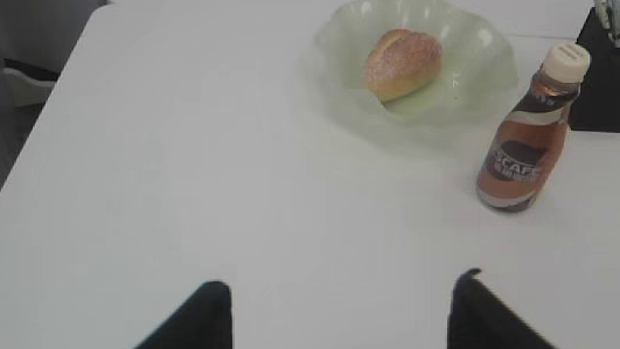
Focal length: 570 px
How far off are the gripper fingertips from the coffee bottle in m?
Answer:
0.399 m
